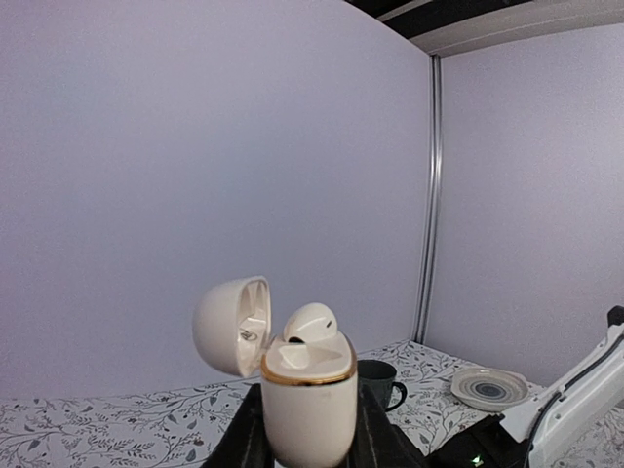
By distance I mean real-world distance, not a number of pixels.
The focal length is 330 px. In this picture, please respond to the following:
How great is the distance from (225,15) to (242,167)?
0.327m

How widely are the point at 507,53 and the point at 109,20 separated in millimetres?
993

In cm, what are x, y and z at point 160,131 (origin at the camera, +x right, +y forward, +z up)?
(-26.6, 53.8, 17.7)

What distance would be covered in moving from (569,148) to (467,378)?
61.8 cm

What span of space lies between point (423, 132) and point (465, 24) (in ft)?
6.523

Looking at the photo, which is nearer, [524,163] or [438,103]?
[524,163]

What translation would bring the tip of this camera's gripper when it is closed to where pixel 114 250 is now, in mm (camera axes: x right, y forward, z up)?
(-336, 414, 17)

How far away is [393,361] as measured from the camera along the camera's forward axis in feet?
2.655

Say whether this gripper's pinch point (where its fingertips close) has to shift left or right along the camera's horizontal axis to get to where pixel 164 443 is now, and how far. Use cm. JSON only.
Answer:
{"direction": "left", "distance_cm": 22.5}

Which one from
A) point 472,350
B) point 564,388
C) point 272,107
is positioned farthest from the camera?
point 472,350

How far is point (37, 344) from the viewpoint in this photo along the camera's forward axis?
1.385 feet

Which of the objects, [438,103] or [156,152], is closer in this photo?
[156,152]

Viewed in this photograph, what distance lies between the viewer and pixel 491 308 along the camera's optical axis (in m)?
0.807

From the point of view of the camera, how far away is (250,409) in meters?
0.073

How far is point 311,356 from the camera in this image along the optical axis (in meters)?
0.079

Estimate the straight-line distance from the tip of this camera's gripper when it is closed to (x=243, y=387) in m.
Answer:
0.617

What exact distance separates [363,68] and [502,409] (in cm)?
86.2

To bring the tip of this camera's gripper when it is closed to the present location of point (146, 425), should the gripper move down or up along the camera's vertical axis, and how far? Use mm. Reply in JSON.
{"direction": "down", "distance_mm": 275}

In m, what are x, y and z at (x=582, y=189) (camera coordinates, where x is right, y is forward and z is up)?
(0.656, 0.608, 0.097)

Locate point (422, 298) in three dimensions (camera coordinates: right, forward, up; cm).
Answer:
(35.5, 98.6, -21.6)

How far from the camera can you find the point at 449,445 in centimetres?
23.1

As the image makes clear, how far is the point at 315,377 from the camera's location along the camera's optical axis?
6.3cm

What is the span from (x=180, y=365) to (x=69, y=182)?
39.7 centimetres

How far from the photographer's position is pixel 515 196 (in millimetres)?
763

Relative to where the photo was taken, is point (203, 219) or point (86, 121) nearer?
point (86, 121)

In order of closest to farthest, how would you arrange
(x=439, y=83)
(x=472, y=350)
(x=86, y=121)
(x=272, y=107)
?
(x=86, y=121), (x=272, y=107), (x=472, y=350), (x=439, y=83)

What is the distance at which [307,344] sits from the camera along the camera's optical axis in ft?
0.277
